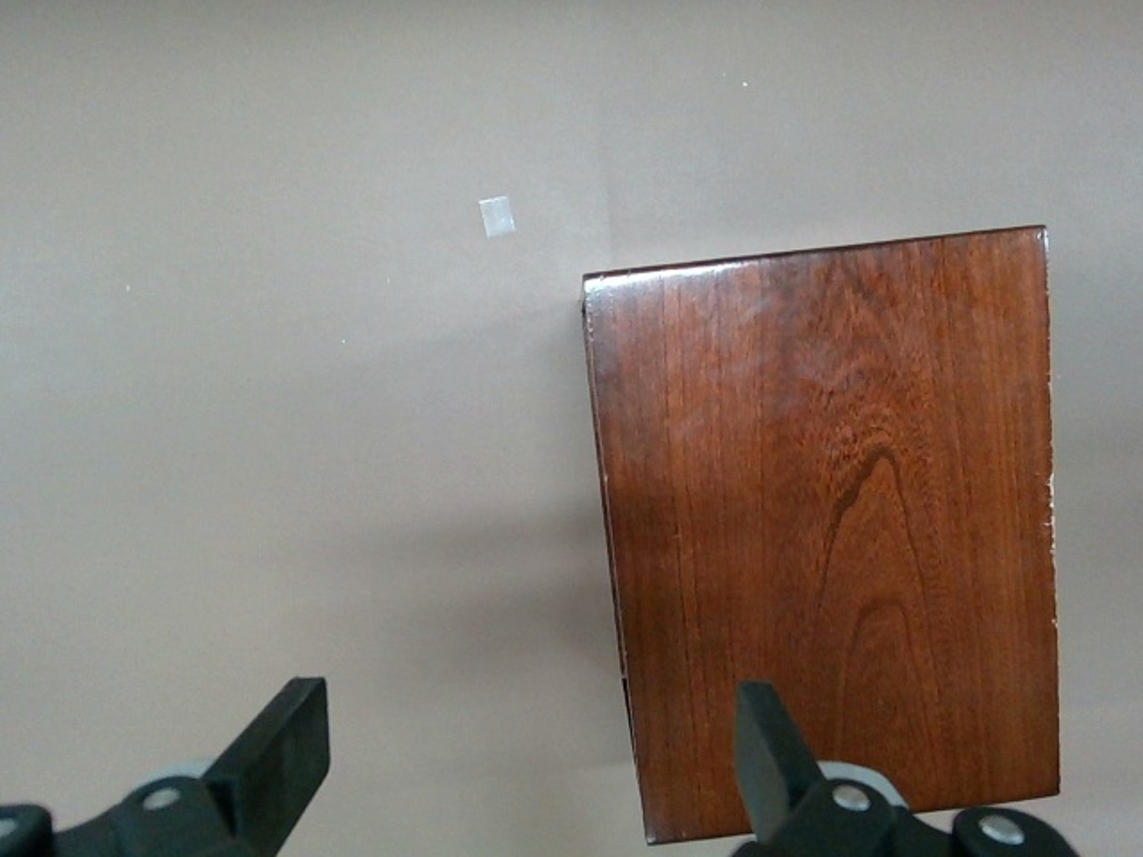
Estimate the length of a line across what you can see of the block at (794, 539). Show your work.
Real size ≈ 25.6 cm
Opposite edges: (609, 560), (1051, 511)
Size in the image = √((1051 − 609)² + (560 − 511)²) = 445 px
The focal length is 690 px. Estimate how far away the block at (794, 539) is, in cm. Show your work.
Depth = focal length × real size / size in the image = 690 × 25.6 / 445 = 39.7 cm
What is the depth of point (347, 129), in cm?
56.2
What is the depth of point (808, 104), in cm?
56.7
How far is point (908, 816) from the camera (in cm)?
10.6
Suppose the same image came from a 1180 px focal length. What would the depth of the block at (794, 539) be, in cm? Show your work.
Depth = focal length × real size / size in the image = 1180 × 25.6 / 445 = 67.9 cm
